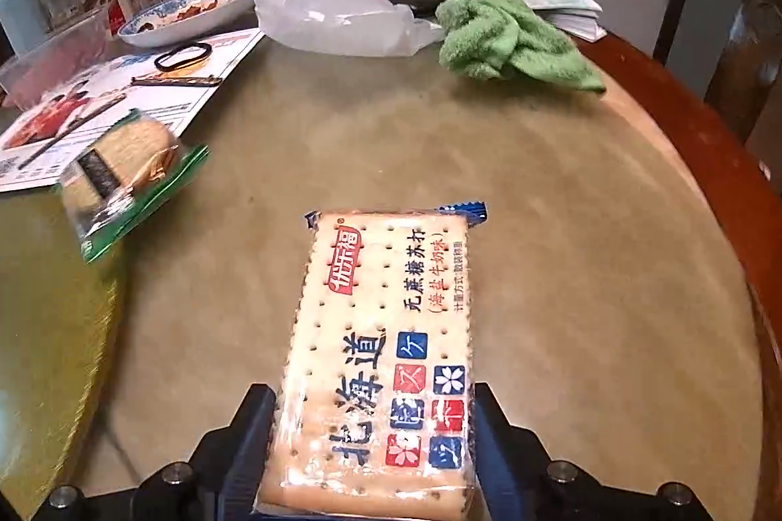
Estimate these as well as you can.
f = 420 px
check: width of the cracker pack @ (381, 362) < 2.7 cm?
No.
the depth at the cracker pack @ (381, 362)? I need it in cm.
~11.8 cm.
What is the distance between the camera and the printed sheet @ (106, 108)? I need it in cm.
~27.0 cm.
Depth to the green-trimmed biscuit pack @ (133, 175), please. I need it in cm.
~18.0 cm.
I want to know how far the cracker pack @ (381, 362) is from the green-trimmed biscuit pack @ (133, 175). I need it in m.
~0.159 m.
